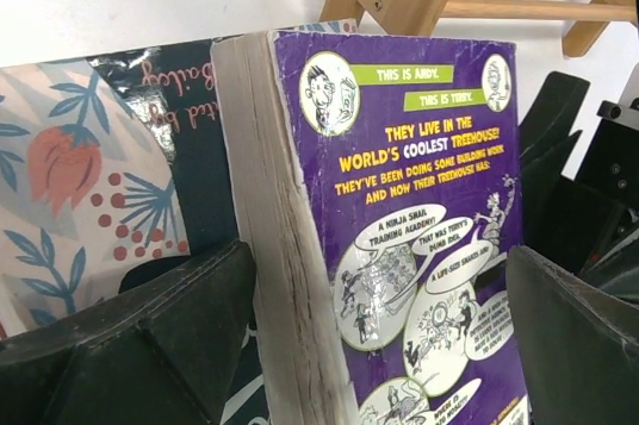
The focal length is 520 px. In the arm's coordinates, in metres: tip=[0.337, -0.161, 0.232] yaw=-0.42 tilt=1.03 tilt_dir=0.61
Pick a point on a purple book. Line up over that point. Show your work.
Purple book: pixel (371, 142)
Going straight down, the gripper lands at: (369, 251)
Error right in the image ≈ 0.001 m
Error up in the image ≈ 0.032 m
Image right, in the arm's axes = (cos(yaw), sin(yaw)) = (cos(-0.42), sin(-0.42)) = (0.913, -0.408)
Image up, in the arm's axes = (-sin(yaw), cos(yaw)) = (0.408, 0.913)
Move = error right * image right + error up * image up = 0.001 * (0.913, -0.408) + 0.032 * (0.408, 0.913) = (0.014, 0.029) m
Goal = tip + move = (0.337, -0.161) + (0.014, 0.029) = (0.351, -0.132) m
Length of the move = sqrt(0.014^2 + 0.029^2) = 0.032 m
Lined up before the move (within 0.02 m)? 0.032 >= 0.02, so no
